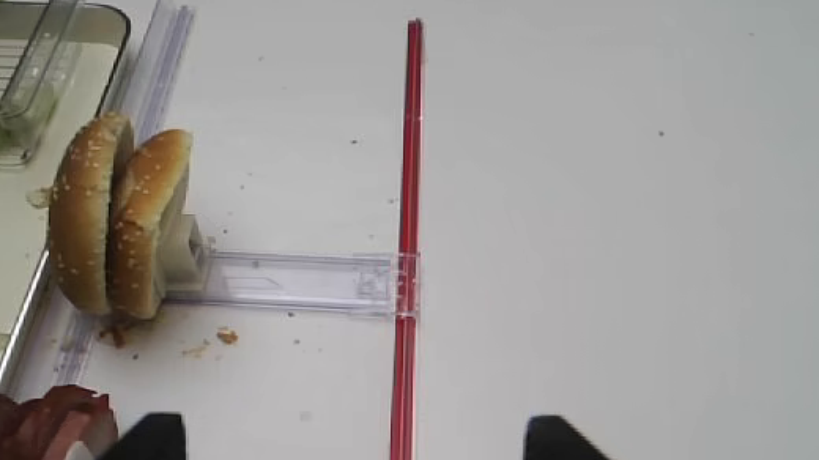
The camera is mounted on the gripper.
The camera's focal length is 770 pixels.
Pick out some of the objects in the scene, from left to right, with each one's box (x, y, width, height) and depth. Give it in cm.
sesame burger bun: [49, 113, 85, 202]; 32.7 cm
sesame burger bun: [109, 129, 83, 191]; 33.3 cm

